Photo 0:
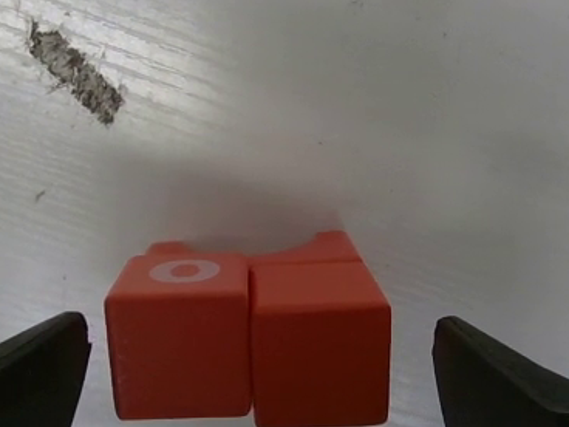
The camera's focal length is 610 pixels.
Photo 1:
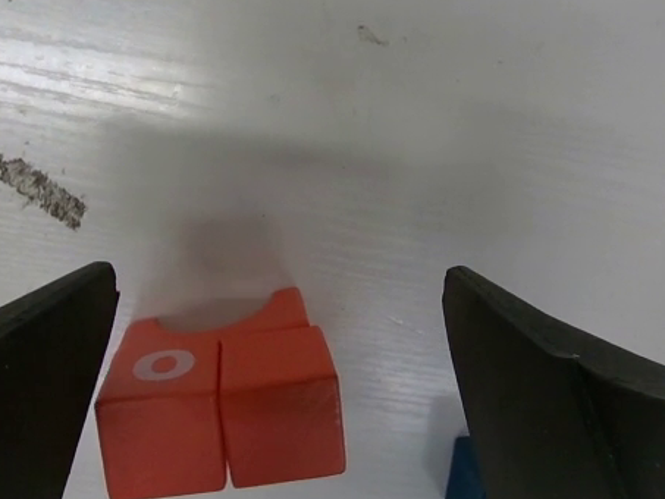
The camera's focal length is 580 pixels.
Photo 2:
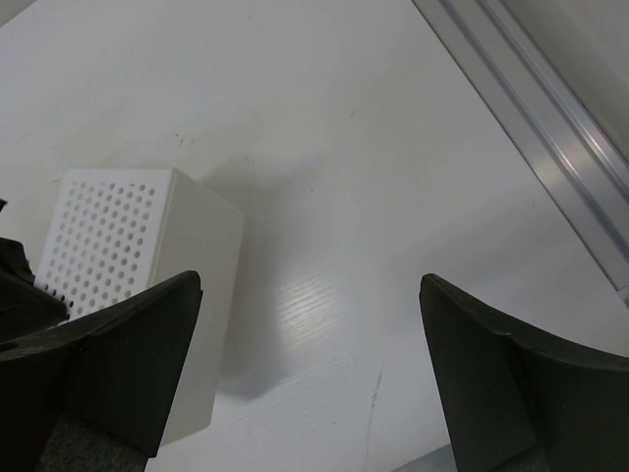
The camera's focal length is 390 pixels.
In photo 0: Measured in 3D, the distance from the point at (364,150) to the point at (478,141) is 34 mm.
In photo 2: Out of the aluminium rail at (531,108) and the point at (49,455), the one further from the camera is the aluminium rail at (531,108).
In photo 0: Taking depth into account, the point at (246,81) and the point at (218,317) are 74 mm apart.
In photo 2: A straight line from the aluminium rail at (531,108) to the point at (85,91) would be 503 mm long.
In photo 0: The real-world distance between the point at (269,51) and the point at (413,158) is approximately 52 mm.
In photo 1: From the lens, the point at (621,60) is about 195 mm away.
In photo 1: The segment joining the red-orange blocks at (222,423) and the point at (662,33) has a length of 188 mm.
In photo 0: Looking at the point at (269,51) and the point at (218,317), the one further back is the point at (269,51).
